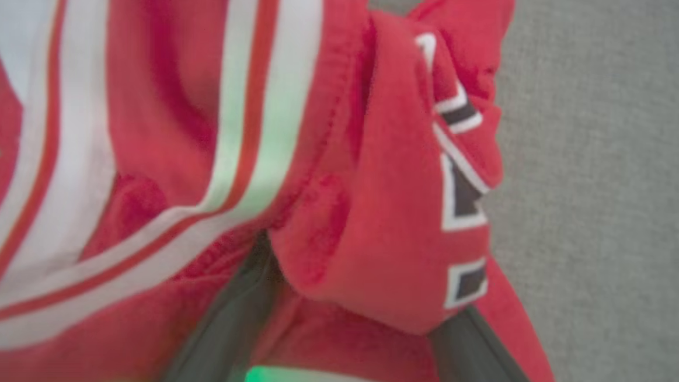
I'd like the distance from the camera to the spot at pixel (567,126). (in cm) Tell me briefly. 12.7 centimeters, roughly.
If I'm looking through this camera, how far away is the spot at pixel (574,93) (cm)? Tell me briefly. 12.9 centimeters, roughly.
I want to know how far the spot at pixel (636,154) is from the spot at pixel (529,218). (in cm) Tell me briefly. Roughly 6.2 centimeters in a straight line.
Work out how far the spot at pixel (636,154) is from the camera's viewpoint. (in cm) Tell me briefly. Roughly 12.5 centimeters.
